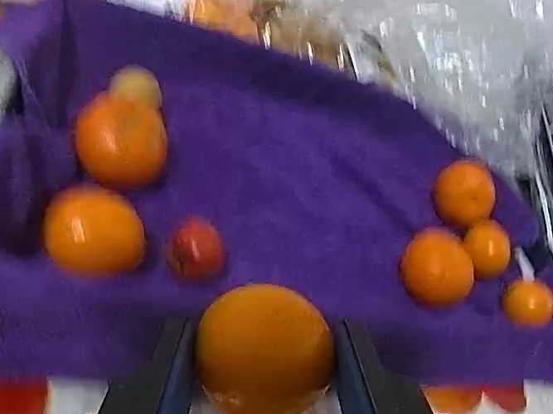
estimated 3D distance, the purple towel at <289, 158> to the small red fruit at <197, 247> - 125 mm
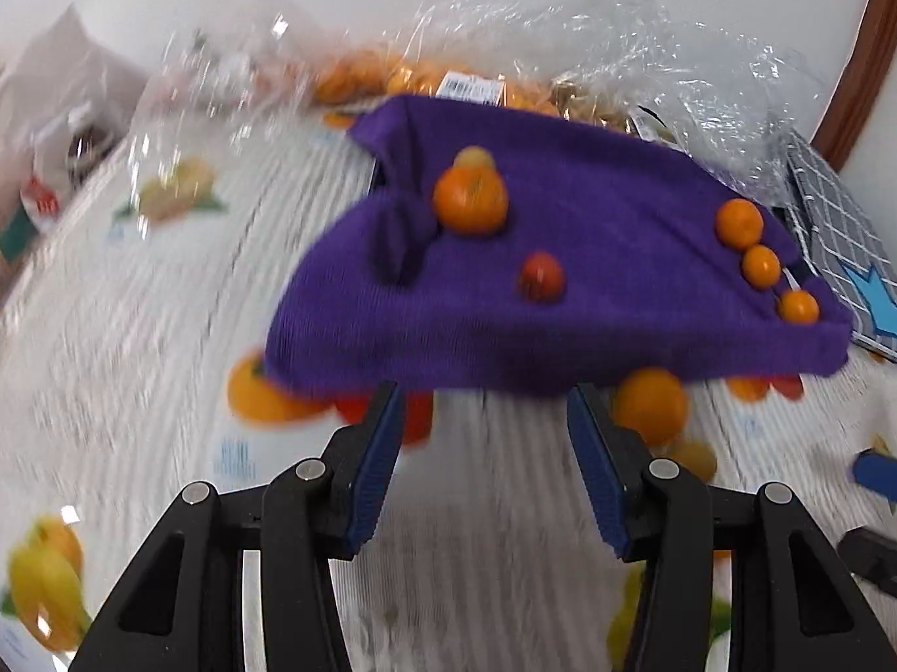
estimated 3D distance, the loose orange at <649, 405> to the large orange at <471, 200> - 131 mm
